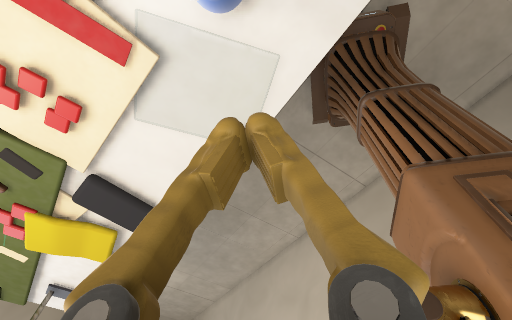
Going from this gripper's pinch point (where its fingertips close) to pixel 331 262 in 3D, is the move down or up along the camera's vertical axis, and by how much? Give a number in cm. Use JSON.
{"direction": "down", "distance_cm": 4.1}

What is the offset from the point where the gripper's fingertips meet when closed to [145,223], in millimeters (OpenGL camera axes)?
(-33, -33, 50)

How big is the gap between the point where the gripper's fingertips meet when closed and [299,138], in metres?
1.60

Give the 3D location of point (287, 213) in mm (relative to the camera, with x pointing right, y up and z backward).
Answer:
(267, -454, -2148)

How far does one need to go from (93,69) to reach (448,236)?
0.89 meters

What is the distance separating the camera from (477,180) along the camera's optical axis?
0.45m

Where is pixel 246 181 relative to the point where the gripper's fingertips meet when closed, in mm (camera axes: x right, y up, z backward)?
(-69, -177, -1810)

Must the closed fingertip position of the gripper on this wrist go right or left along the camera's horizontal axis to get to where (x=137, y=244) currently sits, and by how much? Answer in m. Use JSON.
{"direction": "left", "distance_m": 0.033}

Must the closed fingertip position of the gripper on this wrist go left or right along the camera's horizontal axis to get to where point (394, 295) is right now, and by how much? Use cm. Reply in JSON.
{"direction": "right", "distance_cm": 3.2}

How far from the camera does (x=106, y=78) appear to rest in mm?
711

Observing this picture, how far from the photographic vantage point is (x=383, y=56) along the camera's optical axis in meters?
1.05

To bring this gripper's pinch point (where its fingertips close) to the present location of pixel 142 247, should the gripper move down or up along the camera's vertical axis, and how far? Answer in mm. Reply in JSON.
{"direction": "down", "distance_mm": 39}

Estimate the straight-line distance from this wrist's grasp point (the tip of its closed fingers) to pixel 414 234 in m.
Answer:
0.52

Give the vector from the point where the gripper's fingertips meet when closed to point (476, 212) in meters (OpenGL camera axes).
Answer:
(0.360, -0.097, -0.274)

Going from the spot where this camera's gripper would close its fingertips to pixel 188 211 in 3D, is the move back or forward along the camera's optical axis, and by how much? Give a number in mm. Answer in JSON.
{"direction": "back", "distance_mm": 40}

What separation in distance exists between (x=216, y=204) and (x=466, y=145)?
669 millimetres

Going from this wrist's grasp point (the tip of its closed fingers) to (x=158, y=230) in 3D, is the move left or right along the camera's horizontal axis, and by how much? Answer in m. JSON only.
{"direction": "left", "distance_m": 0.028}

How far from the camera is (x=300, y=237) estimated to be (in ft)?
7.61

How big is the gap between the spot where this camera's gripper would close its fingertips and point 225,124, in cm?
2.0

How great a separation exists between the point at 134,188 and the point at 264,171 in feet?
3.33
